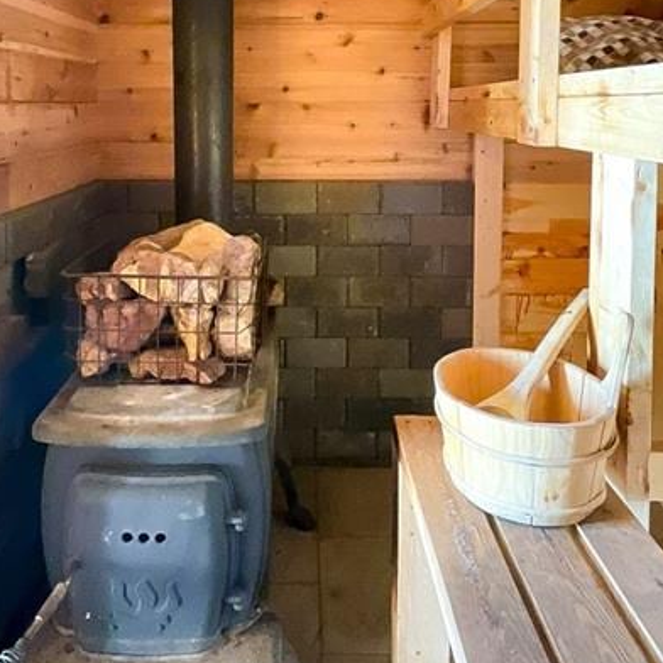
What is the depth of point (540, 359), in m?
1.316
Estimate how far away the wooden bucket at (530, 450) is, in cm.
118.1
